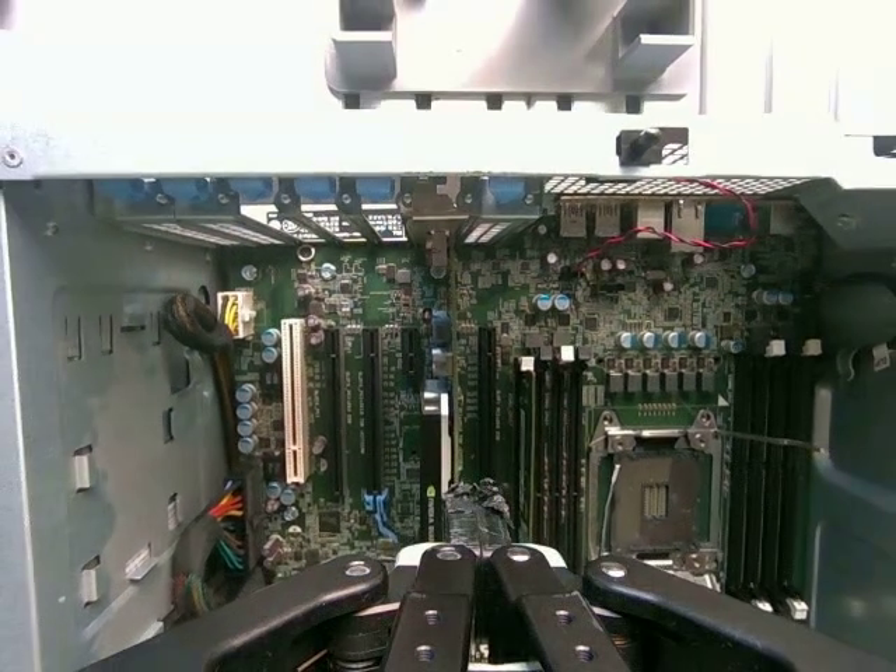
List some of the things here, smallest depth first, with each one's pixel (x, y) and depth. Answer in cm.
- black cable bundle: [185, 317]; 23.0 cm
- white expansion slot: [293, 331]; 28.2 cm
- blue capacitor: [543, 303]; 29.1 cm
- black memory slot: [333, 352]; 29.1 cm
- blue capacitor: [562, 301]; 29.2 cm
- black memory slot: [486, 340]; 29.4 cm
- black memory slot: [371, 343]; 29.4 cm
- black memory slot: [410, 338]; 29.5 cm
- blue capacitor: [626, 340]; 29.5 cm
- green computer motherboard: [506, 364]; 30.0 cm
- black memory slot: [522, 466]; 30.0 cm
- black memory slot: [562, 444]; 30.2 cm
- black memory slot: [576, 443]; 30.3 cm
- black memory slot: [779, 368]; 30.4 cm
- black memory slot: [539, 514]; 30.5 cm
- black memory slot: [801, 384]; 30.6 cm
- black memory slot: [758, 426]; 30.8 cm
- black memory slot: [735, 549]; 31.3 cm

